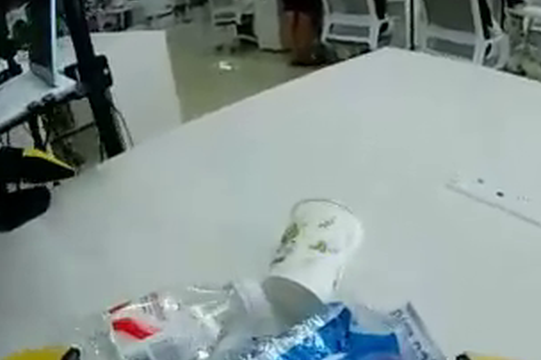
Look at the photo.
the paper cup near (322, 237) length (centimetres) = 10.2
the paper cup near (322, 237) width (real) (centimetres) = 5.2
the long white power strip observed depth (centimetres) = 38.5
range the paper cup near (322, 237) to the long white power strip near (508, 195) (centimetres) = 27.2
